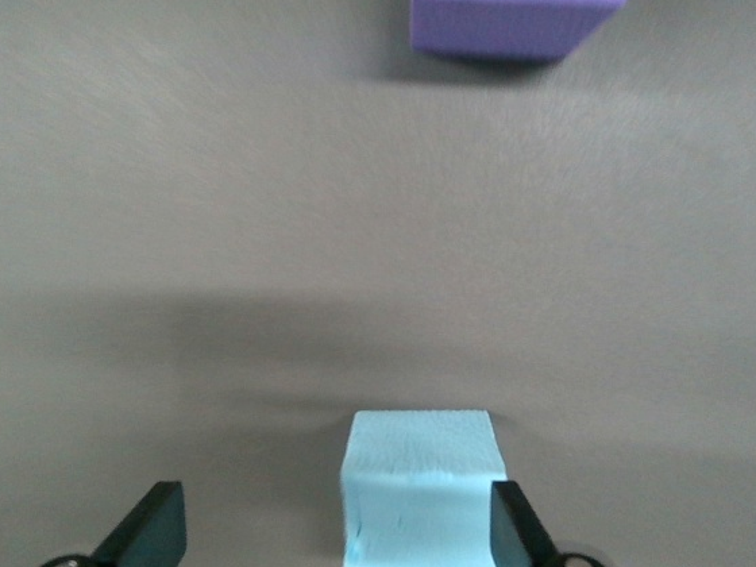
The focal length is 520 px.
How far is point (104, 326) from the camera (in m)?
0.24
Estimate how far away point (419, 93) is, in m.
0.21
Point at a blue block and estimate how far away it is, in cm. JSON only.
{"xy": [417, 516], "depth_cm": 17.8}
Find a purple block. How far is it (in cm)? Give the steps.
Location: (513, 20)
Endpoints: (409, 27), (597, 27)
Size in pixels = 597 − 409 = 188 px
True size ≈ 6.4 cm
Distance from the camera = focal length × true size ÷ size in pixels = 520 × 6.4 ÷ 188 = 17.7 cm
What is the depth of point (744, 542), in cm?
24.1
